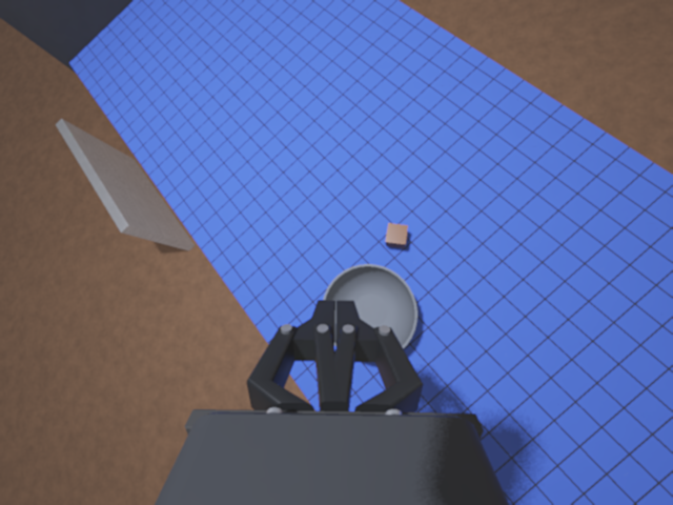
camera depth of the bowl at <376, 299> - 40 centimeters.
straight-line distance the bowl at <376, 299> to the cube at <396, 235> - 10 centimeters.
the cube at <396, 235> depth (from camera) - 38 centimeters.
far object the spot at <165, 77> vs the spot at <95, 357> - The spot at <95, 357>.
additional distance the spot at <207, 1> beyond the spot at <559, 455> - 28 centimeters.
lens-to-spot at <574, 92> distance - 131 centimeters.
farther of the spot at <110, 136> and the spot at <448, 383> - The spot at <110, 136>.
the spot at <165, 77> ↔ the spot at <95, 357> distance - 177 centimeters.
